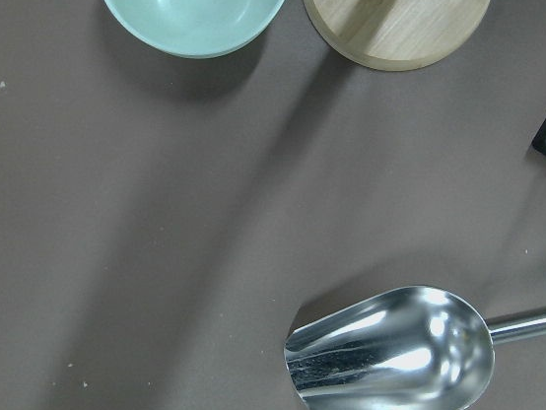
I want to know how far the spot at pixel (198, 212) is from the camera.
about 36.1 centimetres
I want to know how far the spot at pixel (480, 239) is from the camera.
about 36.7 centimetres
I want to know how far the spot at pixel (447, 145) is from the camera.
about 36.6 centimetres
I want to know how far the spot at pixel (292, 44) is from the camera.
about 36.2 centimetres
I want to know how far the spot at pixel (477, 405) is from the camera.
about 36.8 centimetres
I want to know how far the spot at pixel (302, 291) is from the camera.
about 36.4 centimetres
